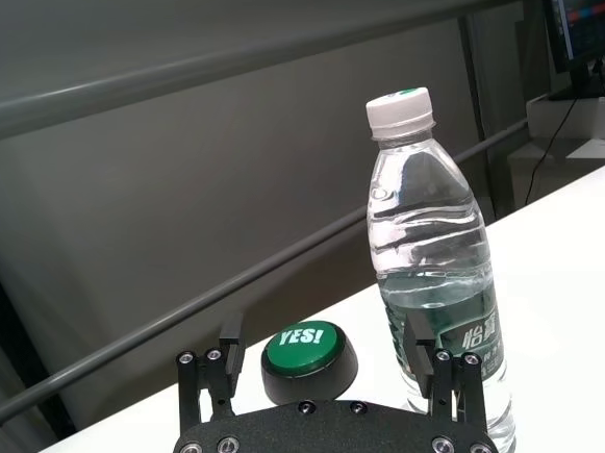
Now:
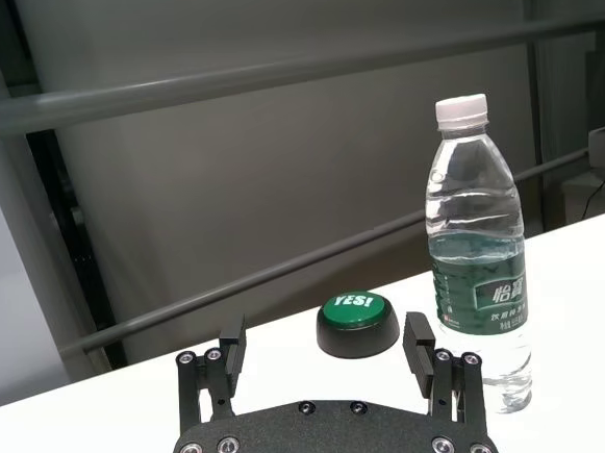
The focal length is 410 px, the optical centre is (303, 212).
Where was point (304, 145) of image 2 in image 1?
[239, 147]
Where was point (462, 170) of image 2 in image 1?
[409, 184]
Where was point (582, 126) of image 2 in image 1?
[519, 97]
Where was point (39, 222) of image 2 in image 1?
out of view
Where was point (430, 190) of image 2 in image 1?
[373, 210]
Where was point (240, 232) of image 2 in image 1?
[179, 251]
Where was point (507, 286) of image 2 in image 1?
[478, 328]
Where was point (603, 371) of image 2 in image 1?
[590, 391]
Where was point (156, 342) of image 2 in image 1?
[100, 389]
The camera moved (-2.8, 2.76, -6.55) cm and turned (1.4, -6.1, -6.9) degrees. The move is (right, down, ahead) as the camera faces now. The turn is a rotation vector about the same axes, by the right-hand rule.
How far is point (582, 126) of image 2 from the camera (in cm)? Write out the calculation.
Same point in image 1: (519, 97)
Lens distortion: small
Corrected for the turn = (519, 97) rotated by (-1.4, 6.1, 6.9) degrees = (589, 131)
Disparity in x = 589 − 582 = 7 px, too small to triangulate
Depth by eye ≈ 131.2 cm
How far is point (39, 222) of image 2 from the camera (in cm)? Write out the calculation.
Same point in image 1: out of view, so can't triangulate
Depth by eye ≈ 59.1 cm
